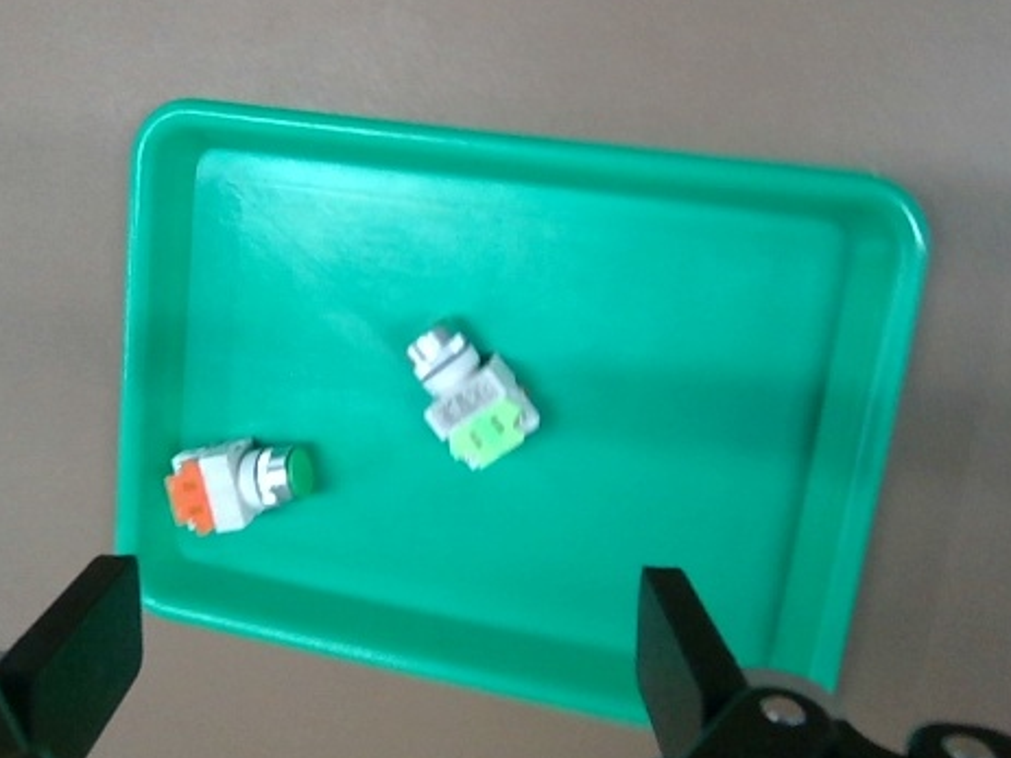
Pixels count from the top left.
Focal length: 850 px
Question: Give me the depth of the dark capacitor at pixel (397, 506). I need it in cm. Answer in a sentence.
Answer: I don't see any dark capacitor in this image.

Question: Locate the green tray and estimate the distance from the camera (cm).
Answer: (874, 416), 33.9 cm

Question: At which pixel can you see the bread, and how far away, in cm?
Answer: I'd need a view that shows the bread, and this one doesn't.

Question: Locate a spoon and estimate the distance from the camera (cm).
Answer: I can't answer that: there isn't a spoon in the photo.

